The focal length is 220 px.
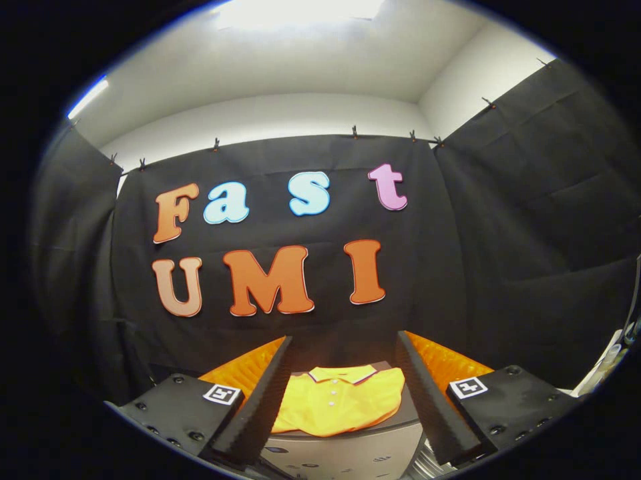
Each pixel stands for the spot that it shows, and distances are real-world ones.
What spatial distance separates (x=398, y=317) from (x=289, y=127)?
1525 millimetres

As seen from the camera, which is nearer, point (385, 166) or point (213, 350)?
point (213, 350)

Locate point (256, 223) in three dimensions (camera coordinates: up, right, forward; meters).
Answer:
(0.081, -0.280, 0.903)

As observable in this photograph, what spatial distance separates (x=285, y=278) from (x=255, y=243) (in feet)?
0.69

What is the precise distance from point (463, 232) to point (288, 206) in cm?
90.6

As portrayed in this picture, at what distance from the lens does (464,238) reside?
954 mm

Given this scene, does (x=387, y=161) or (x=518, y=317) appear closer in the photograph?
(x=518, y=317)

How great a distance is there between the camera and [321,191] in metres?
0.97

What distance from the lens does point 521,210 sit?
0.62 m

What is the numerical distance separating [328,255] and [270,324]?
16.37 inches

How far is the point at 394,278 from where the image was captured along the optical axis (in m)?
0.91

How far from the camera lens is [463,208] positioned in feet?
3.16

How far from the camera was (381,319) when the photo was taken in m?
0.86

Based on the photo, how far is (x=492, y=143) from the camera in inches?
28.25

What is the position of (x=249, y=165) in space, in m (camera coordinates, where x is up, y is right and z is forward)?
(0.420, -0.361, 0.969)

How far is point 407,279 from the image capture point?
3.001 feet
